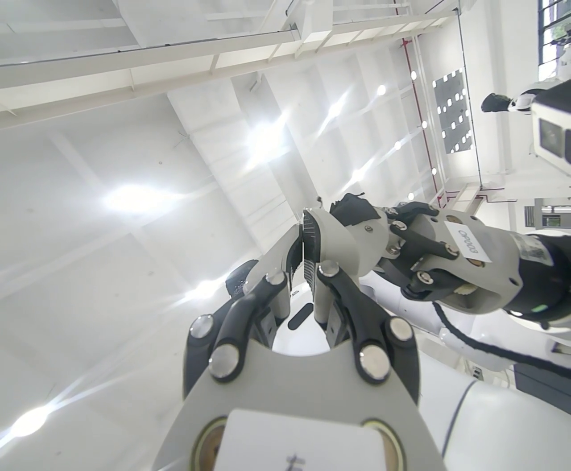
Input: Work out how far the spot at column 451, row 38 is from the camera's viewpoint. I need it in metres.
Output: 4.11
Input: The spot at column 237, row 21 — depth (metres)?
Output: 2.53
Input: Camera distance of the spot at column 174, row 231 (metres)?
Output: 2.35
Input: Estimate, in the real 3D scene, the distance from the spot at column 146, row 173 to the spot at column 237, row 21. I need it in metres.
Output: 2.22
Input: 1.1 metres: is the spot at column 161, row 318 farther than that from the camera? Write 1 for yes and 0 for no.
Output: 1
Input: Please report the distance between the lens and the spot at column 495, row 209. I need it in metres.
Output: 5.00
Input: Measure the spot at column 161, row 318 to the spot at column 495, row 209, straight line. I need it in metres.
Output: 7.15
